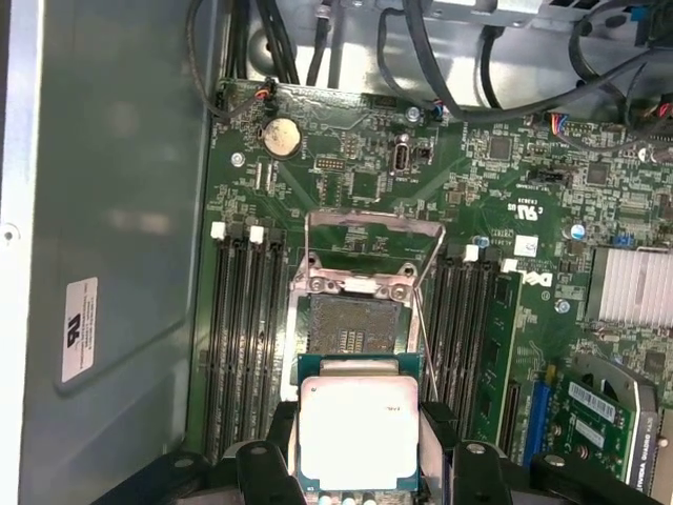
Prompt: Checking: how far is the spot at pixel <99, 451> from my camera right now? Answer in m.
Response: 0.152 m.

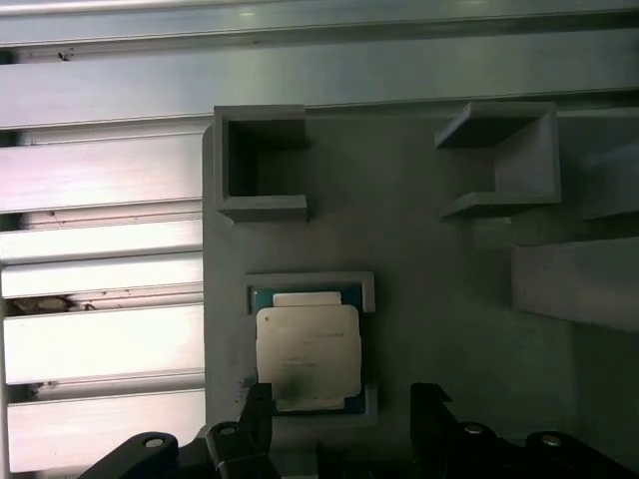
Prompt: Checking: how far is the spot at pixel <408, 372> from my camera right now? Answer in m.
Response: 0.179 m.

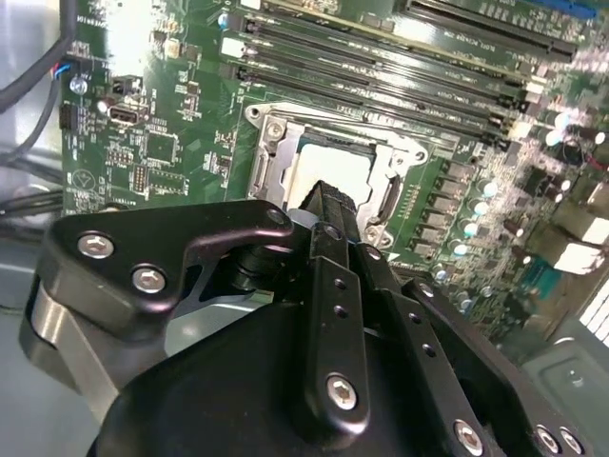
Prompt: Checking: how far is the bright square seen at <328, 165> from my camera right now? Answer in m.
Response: 0.205 m.

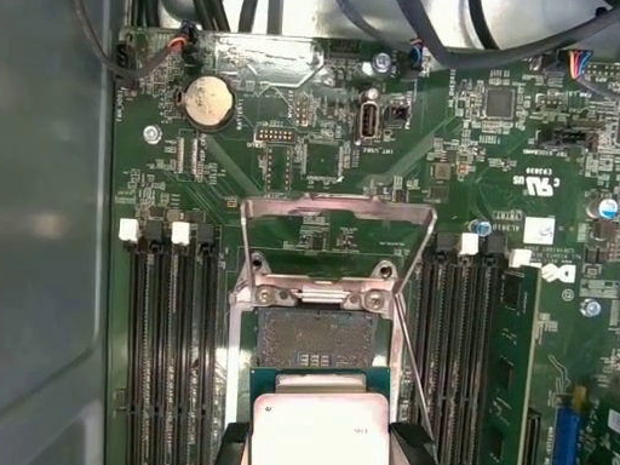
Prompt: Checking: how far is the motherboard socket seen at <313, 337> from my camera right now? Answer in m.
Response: 0.202 m.

